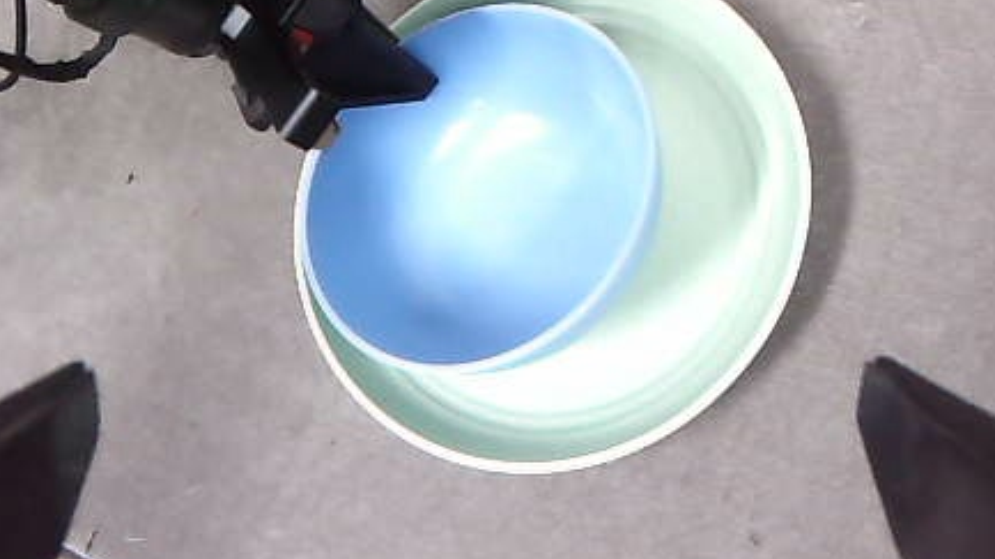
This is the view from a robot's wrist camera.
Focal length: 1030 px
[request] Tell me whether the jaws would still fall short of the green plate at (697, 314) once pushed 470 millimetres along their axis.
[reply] nope
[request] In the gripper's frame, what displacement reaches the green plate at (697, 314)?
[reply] 78 millimetres right, then 119 millimetres down, then 220 millimetres forward
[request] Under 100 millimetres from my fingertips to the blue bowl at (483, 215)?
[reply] nope
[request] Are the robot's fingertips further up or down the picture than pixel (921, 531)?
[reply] up
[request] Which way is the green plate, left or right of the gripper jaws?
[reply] right
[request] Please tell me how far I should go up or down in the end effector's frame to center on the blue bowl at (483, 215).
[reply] 99 millimetres down
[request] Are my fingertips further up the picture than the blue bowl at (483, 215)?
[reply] nope
